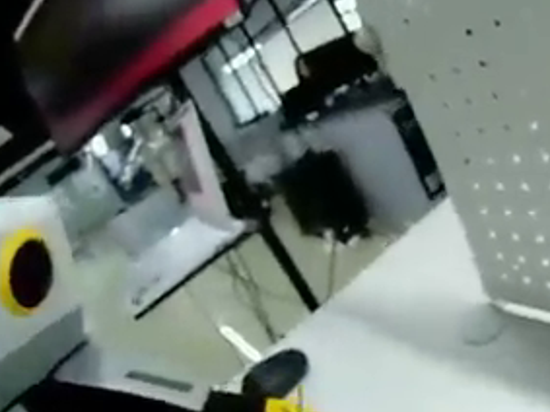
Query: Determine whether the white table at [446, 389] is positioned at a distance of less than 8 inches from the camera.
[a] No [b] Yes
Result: a
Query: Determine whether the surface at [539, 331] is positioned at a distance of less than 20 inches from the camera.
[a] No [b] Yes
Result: b
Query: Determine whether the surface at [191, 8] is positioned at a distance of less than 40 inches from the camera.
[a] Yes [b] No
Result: a
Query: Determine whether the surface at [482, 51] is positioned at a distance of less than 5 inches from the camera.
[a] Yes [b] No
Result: b
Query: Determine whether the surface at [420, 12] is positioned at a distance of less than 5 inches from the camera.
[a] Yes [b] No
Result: b
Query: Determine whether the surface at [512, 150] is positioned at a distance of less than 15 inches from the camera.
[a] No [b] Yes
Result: b
